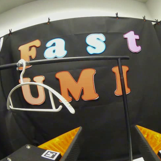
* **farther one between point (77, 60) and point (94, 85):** point (94, 85)
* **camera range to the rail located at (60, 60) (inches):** 16.5
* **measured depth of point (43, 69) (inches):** 41.8
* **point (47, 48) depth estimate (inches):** 43.0
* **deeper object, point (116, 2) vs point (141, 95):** point (116, 2)
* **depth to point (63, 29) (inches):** 43.6
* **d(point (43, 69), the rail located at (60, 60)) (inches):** 28.1
